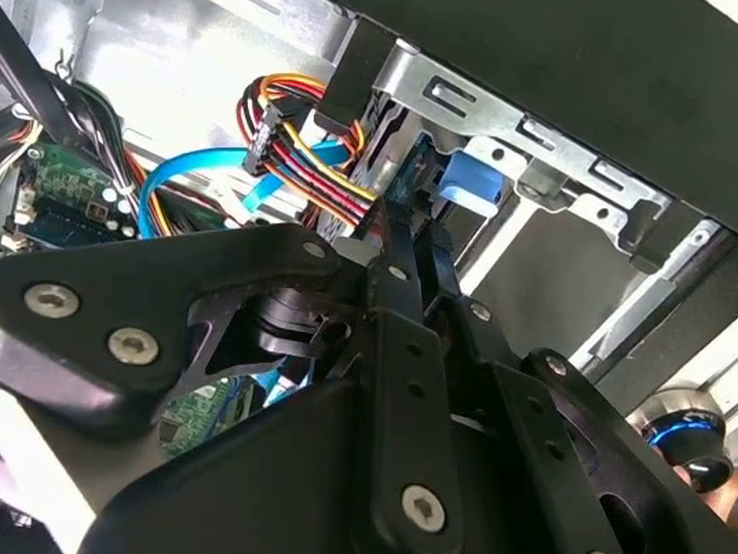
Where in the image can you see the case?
(189, 171)

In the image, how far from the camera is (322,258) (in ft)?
0.367

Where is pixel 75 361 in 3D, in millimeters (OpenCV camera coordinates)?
(-34, 10, 63)

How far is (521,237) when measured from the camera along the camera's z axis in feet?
0.913

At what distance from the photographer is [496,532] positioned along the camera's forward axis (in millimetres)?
73

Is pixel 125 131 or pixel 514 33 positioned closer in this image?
pixel 514 33

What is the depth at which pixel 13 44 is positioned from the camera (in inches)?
6.29

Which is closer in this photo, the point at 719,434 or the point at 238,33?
the point at 238,33

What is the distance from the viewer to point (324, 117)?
127 millimetres

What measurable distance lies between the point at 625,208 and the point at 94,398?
5.44 inches

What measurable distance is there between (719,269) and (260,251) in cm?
12.1

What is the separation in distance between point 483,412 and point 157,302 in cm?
5.9

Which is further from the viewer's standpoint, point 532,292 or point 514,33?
point 532,292

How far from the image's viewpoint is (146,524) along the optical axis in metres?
0.055

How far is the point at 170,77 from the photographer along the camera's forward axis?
0.285 m

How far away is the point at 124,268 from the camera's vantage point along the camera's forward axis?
0.080 meters

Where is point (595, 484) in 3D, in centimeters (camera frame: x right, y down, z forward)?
(4.3, 3.9, 10.3)

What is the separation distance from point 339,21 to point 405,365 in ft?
0.247
